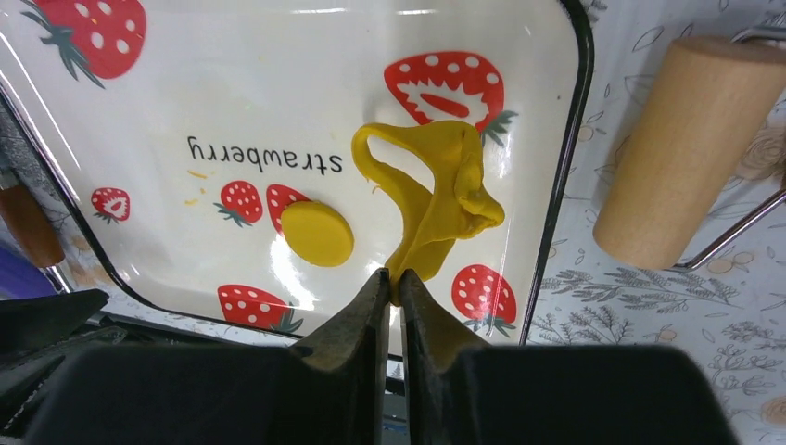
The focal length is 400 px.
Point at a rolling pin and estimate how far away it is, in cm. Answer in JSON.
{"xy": [718, 85], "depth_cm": 13.7}
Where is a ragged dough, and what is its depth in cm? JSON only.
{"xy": [449, 215], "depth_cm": 15.3}
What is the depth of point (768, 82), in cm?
13.3
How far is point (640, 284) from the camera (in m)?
0.24
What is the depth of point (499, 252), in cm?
24.6
